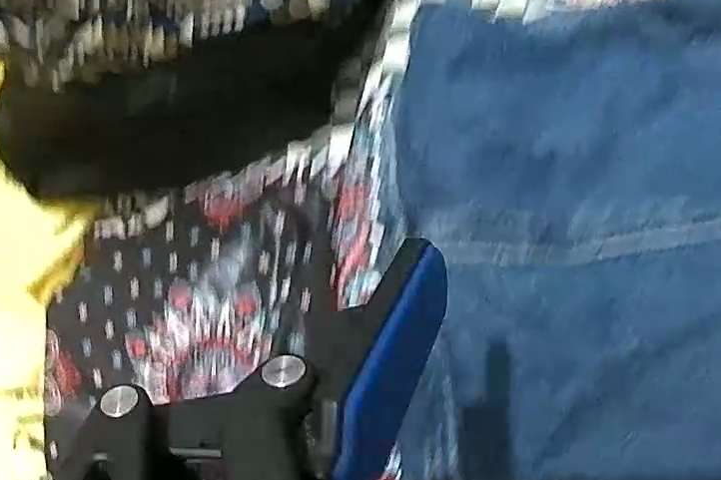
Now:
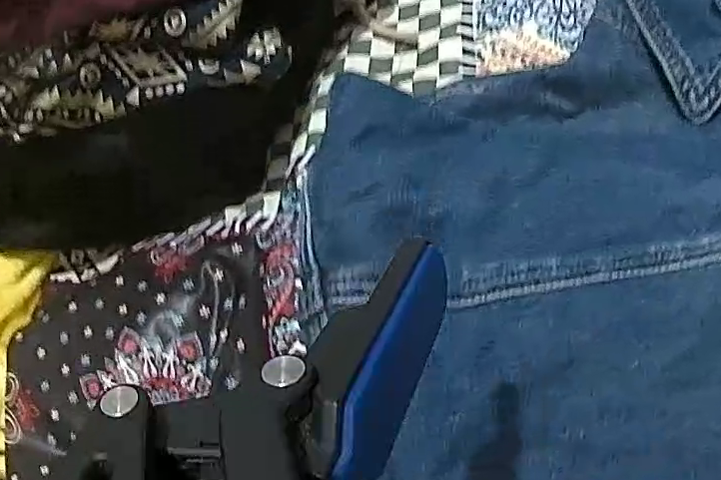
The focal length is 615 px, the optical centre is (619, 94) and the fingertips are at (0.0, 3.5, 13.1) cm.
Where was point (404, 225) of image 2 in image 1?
[505, 166]
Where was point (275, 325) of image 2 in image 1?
[348, 277]
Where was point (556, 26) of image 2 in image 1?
out of view
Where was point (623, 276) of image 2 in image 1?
out of view
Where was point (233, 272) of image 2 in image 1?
[296, 220]
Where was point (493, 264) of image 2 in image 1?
[608, 212]
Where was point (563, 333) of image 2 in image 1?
[689, 291]
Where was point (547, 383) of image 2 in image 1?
[672, 346]
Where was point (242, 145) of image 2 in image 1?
[304, 82]
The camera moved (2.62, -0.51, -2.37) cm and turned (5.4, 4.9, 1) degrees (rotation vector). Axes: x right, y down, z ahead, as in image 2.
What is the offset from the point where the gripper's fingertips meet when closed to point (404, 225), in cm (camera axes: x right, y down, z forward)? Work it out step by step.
Match in image 1: (505, 166)
Lens distortion: too large to triangulate
Estimated depth ~ 21.3 cm
Right of the camera ~ -7.9 cm
Down from the camera ~ 4.9 cm
Offset = (right, down, depth) - fingertips = (-7.9, 4.9, 21.3) - (0.0, 3.5, 13.1) = (-7.9, 1.4, 8.2) cm
If I closed now, would that point be between the fingertips? no
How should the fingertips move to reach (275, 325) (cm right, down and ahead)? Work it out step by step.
Match in image 1: (348, 277)
Lens distortion: too large to triangulate
Estimated depth ~ 22.4 cm
Right of the camera ~ -15.0 cm
Down from the camera ~ 10.1 cm
Offset = (right, down, depth) - fingertips = (-15.0, 10.1, 22.4) - (0.0, 3.5, 13.1) = (-15.0, 6.6, 9.3) cm
If I closed now, would that point be between the fingertips? no
